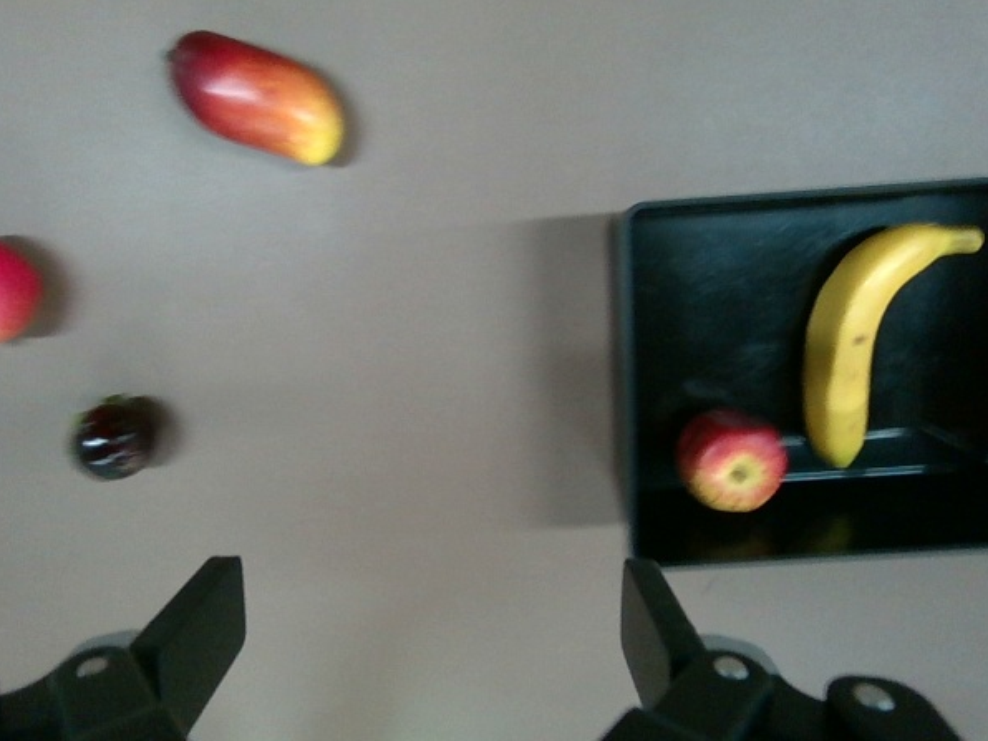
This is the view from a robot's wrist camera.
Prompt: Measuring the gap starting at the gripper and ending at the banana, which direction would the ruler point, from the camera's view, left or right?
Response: right

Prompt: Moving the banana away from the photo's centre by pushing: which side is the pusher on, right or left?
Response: left

